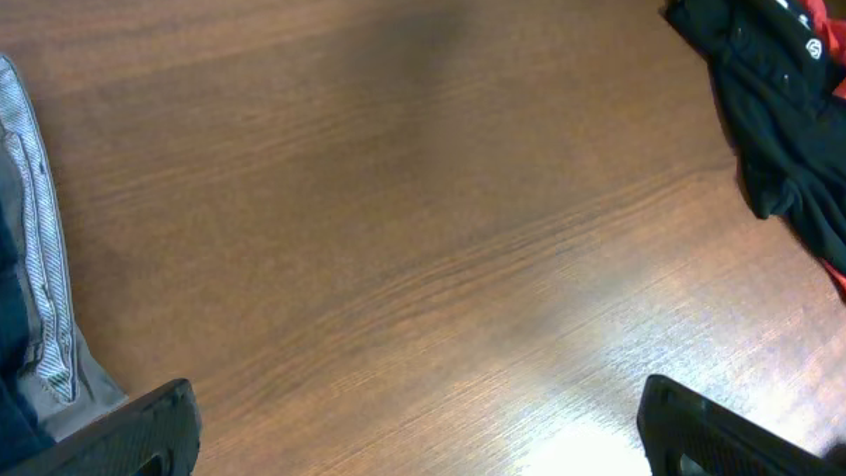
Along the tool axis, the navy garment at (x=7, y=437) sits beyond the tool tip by 9.6 cm.
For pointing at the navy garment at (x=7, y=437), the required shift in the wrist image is down.
